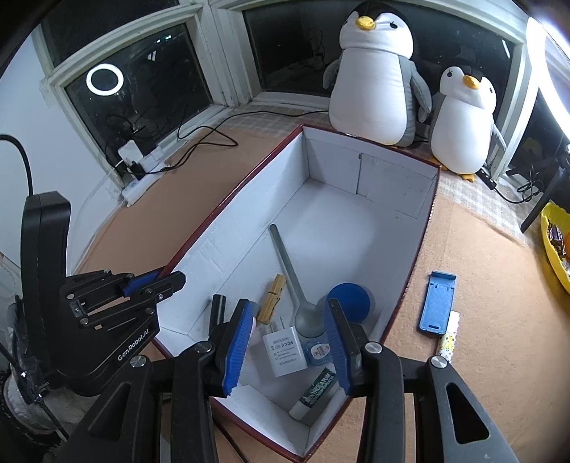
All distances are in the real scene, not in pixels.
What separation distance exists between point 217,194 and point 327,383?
0.332 meters

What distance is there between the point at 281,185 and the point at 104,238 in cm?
40.6

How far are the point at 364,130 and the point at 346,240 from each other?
8.59 inches

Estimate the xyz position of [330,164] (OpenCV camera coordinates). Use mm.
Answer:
(65, -98, 312)

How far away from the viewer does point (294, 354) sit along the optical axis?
194mm

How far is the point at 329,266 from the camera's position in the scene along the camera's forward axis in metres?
0.267

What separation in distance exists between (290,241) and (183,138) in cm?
45.1

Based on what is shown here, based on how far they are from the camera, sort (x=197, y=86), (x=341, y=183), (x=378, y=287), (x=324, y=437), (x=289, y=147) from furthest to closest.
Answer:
1. (x=197, y=86)
2. (x=341, y=183)
3. (x=289, y=147)
4. (x=378, y=287)
5. (x=324, y=437)

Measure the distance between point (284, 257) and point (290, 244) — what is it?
0.022m

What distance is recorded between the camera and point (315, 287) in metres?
0.255

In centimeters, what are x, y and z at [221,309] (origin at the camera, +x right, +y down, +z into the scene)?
(-7.5, 9.0, 24.2)

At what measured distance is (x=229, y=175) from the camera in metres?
0.401

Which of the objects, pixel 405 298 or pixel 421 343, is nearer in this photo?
pixel 421 343

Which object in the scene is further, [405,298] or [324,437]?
[405,298]

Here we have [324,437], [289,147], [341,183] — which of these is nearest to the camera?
[324,437]

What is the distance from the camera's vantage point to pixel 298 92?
54.4cm

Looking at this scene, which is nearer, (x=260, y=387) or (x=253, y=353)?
(x=260, y=387)

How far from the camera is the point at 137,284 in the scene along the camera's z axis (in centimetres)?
15.9

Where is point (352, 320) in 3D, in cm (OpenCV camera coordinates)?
(7.0, 9.2, 21.3)

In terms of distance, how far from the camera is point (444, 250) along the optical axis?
9.90 inches

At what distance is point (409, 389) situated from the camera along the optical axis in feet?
0.189

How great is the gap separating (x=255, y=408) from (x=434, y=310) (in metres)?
0.217

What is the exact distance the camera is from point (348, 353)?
0.071 meters
